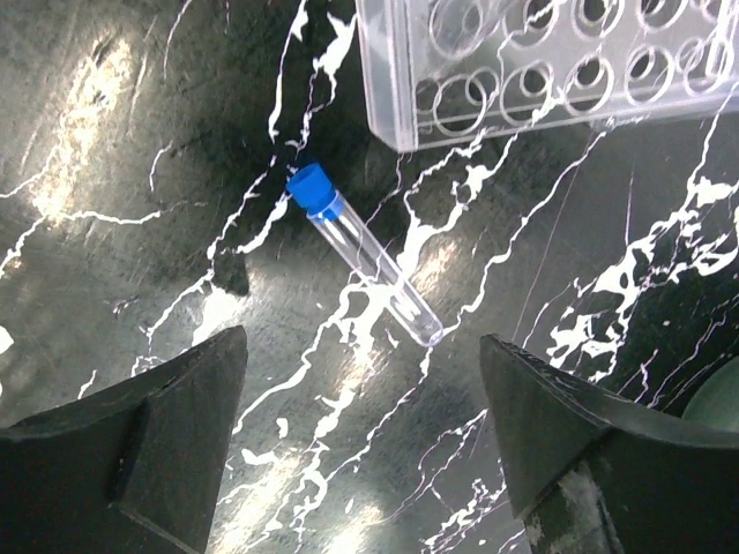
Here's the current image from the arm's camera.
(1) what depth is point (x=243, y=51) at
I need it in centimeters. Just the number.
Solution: 12.9
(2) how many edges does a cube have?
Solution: a cube has 12 edges.
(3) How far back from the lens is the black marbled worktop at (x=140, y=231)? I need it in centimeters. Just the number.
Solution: 14.6
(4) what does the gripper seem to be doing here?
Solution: probably going to pick up the tube
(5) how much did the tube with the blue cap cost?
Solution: can't tell from the photo
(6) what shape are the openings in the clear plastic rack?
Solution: they're round.
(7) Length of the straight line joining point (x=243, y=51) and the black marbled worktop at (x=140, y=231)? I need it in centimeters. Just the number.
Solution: 6.5
